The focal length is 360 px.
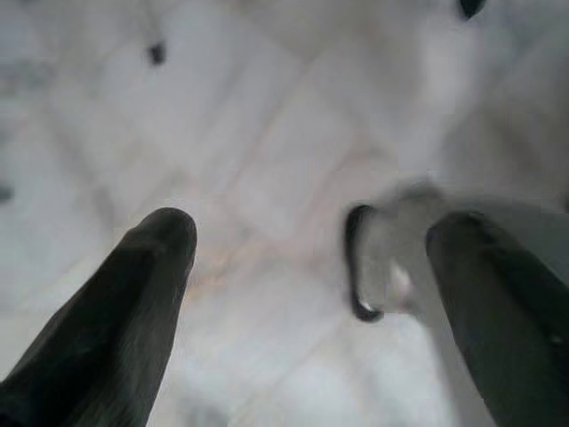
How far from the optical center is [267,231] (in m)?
0.615

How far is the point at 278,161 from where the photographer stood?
61.7 centimetres

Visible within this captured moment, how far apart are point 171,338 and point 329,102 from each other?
23.05 inches

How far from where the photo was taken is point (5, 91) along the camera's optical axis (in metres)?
0.749

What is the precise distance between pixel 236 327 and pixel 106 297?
1.916 ft

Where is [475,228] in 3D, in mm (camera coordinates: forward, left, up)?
(85, -45, -3)

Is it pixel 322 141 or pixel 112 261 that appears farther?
pixel 322 141

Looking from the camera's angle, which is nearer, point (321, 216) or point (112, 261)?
point (112, 261)

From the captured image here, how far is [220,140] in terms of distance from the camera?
62.5 cm

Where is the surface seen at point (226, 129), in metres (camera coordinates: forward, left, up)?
(0.625, 0.108, 0.152)

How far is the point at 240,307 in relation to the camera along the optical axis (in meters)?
0.613

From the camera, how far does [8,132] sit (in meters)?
0.736

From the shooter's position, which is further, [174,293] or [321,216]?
[321,216]

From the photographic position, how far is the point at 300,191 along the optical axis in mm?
613

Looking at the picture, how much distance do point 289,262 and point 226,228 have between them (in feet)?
0.409

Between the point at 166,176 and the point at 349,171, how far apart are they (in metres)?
0.322

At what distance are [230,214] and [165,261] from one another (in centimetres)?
55.0

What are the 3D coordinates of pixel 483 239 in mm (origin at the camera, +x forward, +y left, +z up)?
(79, -44, -5)

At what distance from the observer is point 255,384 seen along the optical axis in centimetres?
60.9

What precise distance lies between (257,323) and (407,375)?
0.867 ft

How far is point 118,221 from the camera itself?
0.643 meters
